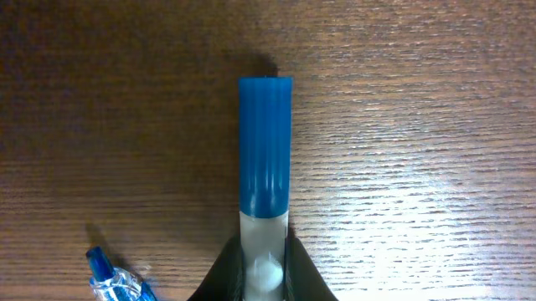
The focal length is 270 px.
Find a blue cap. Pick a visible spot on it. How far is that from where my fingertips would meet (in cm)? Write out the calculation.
Where the fingertips would meet: pixel (264, 249), depth ≈ 9.5 cm
Blue cap: pixel (265, 91), depth ≈ 6.9 cm
Ahead = object depth - fingertip depth = 6.9 - 9.5 = -2.6 cm
Right of the fingertips ≈ 0.0 cm
Down from the fingertips ≈ -5.0 cm
Total distance = sqrt(ahead^2 + right^2 + down^2) = sqrt((-2.6)^2 + 0.0^2 + (-5.0)^2) = 5.6 cm
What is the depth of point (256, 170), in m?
0.073
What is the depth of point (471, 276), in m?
0.100
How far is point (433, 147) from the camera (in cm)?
8.6
